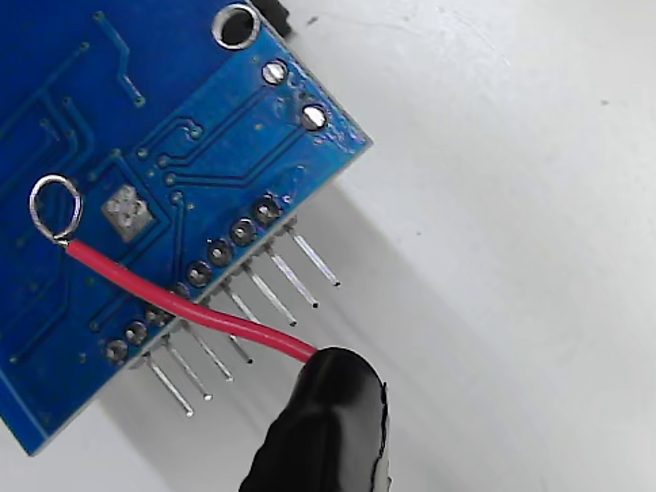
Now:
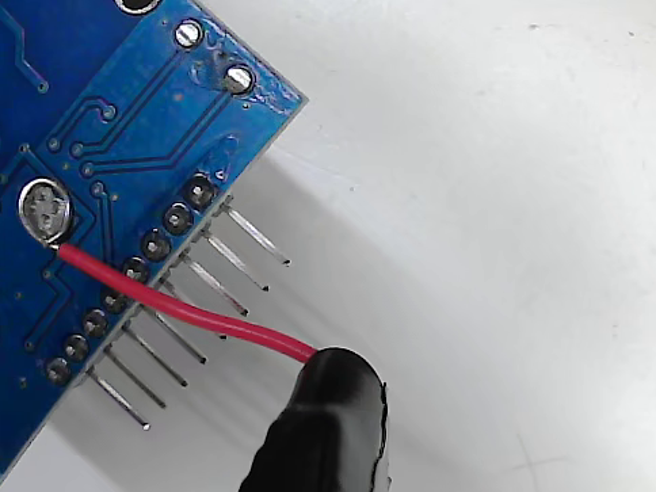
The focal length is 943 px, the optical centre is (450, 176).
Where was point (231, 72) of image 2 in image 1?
[307, 111]
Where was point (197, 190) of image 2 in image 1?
[263, 209]
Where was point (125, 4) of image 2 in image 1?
[222, 39]
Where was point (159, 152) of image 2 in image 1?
[236, 172]
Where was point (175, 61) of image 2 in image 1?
[260, 95]
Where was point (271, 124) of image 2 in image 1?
[337, 160]
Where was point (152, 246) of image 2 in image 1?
[217, 252]
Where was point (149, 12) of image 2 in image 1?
[243, 49]
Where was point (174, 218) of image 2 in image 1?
[239, 231]
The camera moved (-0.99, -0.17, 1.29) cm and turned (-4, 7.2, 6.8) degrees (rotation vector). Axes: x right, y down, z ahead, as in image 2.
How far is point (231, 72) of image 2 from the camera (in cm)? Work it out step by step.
In image 1: (307, 111)
Lens distortion: too large to triangulate
Depth by eye ≈ 10.3 cm
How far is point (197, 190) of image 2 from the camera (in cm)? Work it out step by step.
In image 1: (263, 209)
Lens distortion: too large to triangulate
Depth by eye ≈ 10.2 cm
